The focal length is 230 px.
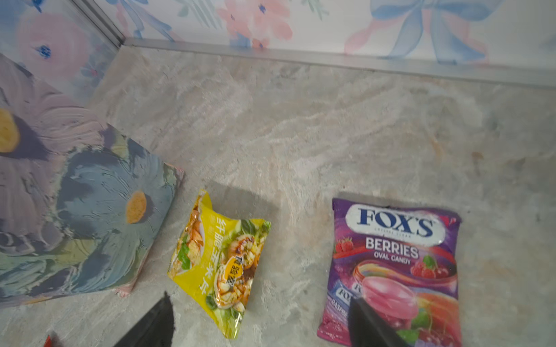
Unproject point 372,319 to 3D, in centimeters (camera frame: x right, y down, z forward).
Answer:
(3.2, 4.7, 7.9)

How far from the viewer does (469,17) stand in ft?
1.017

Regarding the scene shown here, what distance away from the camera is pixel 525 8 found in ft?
0.942

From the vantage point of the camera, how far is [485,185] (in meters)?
0.283

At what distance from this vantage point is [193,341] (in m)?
0.285

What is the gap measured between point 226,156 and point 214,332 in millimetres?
238

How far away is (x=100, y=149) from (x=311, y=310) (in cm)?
28.0

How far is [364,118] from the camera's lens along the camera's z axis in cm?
34.4

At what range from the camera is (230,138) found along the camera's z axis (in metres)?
0.384

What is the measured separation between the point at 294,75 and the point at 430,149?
232 millimetres

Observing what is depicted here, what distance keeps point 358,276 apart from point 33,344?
51.3 cm

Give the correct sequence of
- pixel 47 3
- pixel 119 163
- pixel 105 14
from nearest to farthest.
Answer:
pixel 119 163 → pixel 47 3 → pixel 105 14

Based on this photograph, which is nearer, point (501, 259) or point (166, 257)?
point (501, 259)

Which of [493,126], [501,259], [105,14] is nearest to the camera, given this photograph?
[501,259]

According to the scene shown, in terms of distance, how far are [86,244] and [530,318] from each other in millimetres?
431

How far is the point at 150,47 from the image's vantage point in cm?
53.5

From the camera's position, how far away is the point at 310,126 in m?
0.359

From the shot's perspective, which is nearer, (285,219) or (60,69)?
(285,219)

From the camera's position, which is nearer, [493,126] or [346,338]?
[346,338]

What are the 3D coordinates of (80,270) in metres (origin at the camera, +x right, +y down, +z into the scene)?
(-0.195, 0.090, 0.207)

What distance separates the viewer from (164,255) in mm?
336

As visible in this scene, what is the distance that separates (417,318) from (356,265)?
6.7cm

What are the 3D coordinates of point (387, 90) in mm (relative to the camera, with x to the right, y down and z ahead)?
(160, -113, 352)
